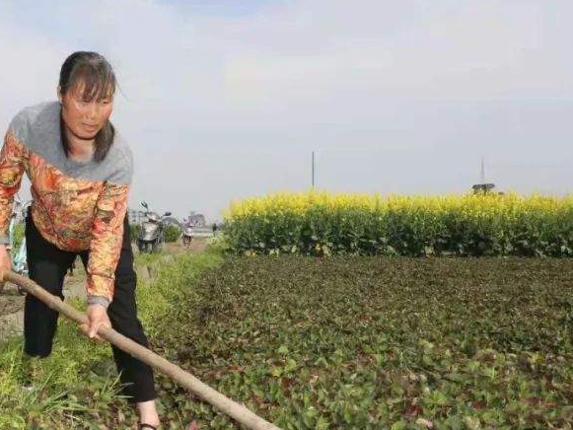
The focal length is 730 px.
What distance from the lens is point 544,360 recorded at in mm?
4524

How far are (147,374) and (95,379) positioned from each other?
1.78ft

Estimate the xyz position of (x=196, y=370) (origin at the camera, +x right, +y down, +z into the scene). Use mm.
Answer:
(-525, 912, 4225)

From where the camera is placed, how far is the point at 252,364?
413 centimetres

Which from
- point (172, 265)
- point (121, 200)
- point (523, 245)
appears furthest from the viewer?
point (523, 245)

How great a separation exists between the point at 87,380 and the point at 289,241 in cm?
1220

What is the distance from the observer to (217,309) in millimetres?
6687

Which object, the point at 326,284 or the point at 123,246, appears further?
the point at 326,284

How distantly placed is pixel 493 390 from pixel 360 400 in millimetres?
770

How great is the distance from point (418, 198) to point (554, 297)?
887 centimetres

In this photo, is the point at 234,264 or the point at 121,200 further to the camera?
the point at 234,264

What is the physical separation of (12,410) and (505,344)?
3.31 m

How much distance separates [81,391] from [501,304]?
431 centimetres

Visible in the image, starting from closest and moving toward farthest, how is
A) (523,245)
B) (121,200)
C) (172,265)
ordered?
(121,200)
(172,265)
(523,245)

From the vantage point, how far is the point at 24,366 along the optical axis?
3.73 metres

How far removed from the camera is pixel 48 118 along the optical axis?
3154mm

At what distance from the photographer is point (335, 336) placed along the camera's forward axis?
4932mm

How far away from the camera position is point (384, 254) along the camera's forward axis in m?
15.7

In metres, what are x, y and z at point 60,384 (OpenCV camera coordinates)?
(-1.16, 0.87, 3.61)

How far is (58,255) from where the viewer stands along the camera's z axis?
3477mm

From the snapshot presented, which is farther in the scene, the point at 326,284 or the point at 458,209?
the point at 458,209

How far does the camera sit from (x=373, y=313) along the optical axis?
5937mm

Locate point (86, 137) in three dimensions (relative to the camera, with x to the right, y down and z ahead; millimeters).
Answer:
(-861, -335, 3089)
